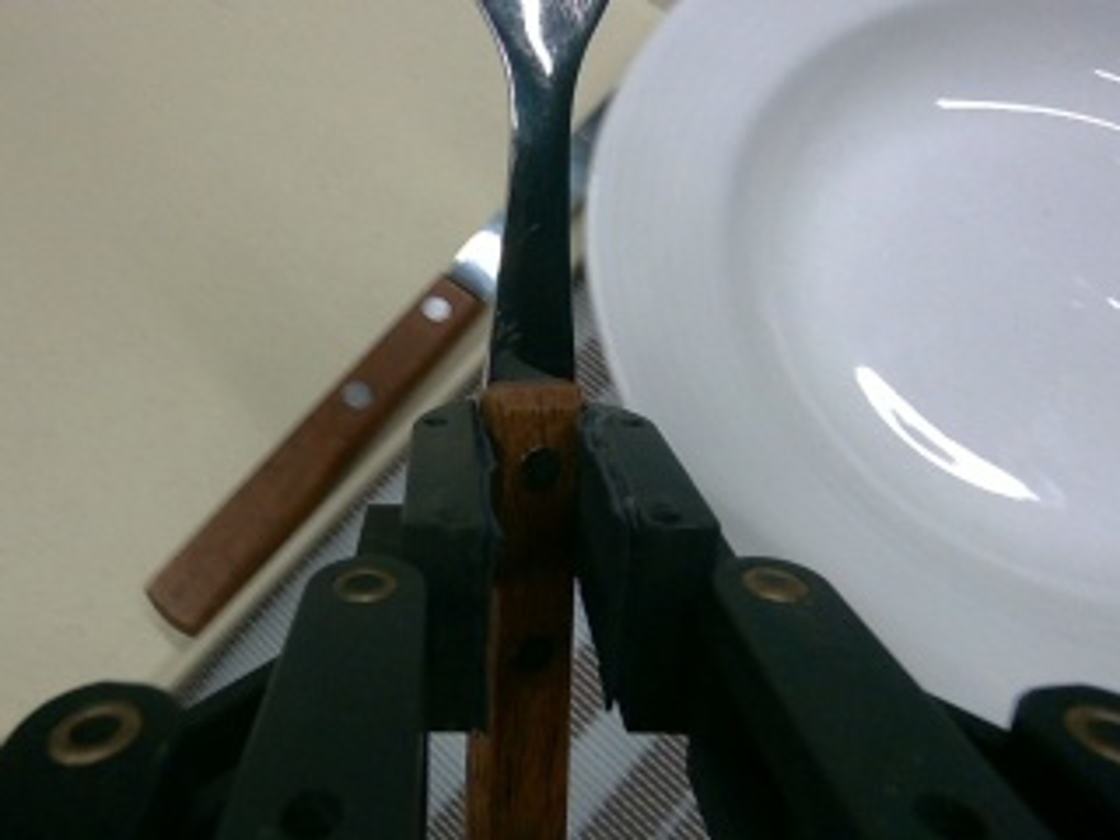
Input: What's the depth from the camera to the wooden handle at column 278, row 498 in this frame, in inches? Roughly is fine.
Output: 6 in
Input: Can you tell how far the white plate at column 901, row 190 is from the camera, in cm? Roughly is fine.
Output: 18 cm
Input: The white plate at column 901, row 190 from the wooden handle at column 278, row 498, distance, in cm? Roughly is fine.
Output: 16 cm
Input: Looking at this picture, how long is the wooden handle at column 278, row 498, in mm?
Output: 97 mm
